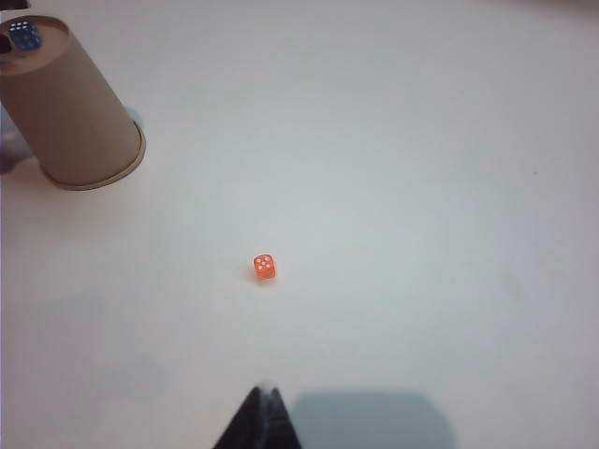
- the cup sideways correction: 135 millimetres left
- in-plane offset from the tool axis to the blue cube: 152 millimetres left, 47 millimetres up
